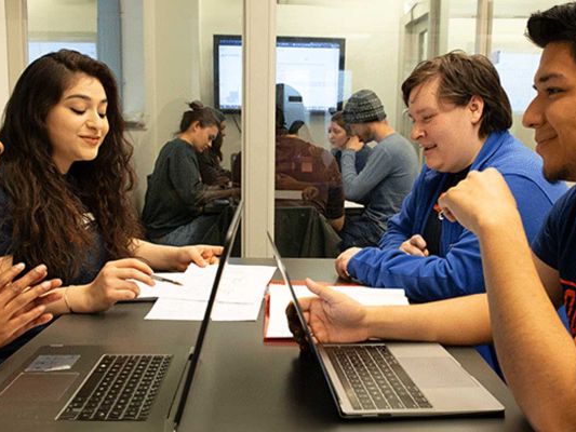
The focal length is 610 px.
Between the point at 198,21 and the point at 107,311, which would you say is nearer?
the point at 107,311

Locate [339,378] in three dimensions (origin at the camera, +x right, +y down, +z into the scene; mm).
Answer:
(83, 262, 982)

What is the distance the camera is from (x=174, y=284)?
1.61m

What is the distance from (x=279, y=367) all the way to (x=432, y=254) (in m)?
0.90

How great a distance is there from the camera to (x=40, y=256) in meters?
1.66

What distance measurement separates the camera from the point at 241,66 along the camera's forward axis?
2954 millimetres

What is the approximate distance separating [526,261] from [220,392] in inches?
20.3

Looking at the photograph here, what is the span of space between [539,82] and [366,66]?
83.9 inches

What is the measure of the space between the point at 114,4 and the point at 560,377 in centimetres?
291

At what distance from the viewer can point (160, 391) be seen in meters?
0.97

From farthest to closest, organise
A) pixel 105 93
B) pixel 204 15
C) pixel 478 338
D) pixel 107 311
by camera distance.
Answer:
pixel 204 15, pixel 105 93, pixel 107 311, pixel 478 338

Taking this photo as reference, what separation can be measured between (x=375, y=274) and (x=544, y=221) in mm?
433

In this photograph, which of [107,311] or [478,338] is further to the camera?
[107,311]

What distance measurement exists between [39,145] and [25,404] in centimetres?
110

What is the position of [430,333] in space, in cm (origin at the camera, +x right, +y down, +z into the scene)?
(27, 22, 117)

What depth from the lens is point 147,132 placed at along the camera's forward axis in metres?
3.17

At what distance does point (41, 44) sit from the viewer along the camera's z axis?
10.3 ft

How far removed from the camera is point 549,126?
109 cm

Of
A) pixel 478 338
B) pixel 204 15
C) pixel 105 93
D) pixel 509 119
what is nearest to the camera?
pixel 478 338

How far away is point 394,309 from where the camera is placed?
1176 millimetres

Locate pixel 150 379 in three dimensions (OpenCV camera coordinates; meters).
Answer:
(-0.23, 0.27, 1.01)

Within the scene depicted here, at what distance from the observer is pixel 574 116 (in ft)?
3.40
